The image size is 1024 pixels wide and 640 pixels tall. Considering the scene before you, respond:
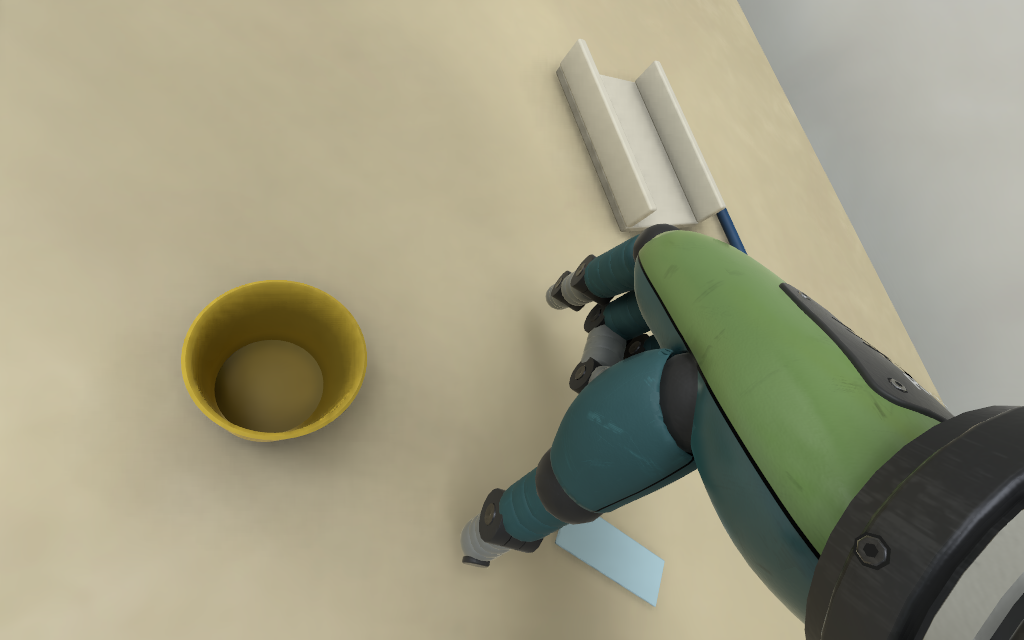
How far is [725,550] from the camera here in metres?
0.287

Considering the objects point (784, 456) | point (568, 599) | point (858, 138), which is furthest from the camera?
point (858, 138)

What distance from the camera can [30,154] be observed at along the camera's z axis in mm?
169

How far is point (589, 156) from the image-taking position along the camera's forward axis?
13.92 inches

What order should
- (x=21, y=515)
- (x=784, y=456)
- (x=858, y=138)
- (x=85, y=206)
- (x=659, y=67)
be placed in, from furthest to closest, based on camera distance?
(x=858, y=138)
(x=659, y=67)
(x=85, y=206)
(x=21, y=515)
(x=784, y=456)

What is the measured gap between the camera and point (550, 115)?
0.345 meters

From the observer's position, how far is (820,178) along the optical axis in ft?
2.025

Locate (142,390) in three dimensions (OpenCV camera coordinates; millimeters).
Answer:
(-136, 26, 163)

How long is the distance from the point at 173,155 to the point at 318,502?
0.536 feet

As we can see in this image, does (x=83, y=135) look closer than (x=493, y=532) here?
No

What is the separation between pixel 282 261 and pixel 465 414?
113mm

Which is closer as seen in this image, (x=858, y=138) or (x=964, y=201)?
(x=964, y=201)

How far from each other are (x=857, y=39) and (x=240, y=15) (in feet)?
2.853

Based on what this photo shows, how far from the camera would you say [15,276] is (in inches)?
6.10

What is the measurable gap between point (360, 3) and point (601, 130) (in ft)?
0.600

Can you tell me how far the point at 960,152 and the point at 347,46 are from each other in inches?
32.20

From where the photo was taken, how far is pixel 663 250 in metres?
0.121

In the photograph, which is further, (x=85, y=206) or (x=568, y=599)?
(x=568, y=599)

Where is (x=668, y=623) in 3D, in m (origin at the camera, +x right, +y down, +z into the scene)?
(0.087, 0.169, 0.247)

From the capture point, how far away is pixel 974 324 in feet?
2.101

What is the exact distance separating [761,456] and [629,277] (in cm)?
8.5

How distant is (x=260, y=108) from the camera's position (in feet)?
0.731

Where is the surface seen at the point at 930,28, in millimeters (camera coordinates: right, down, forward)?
(594, -414, 627)
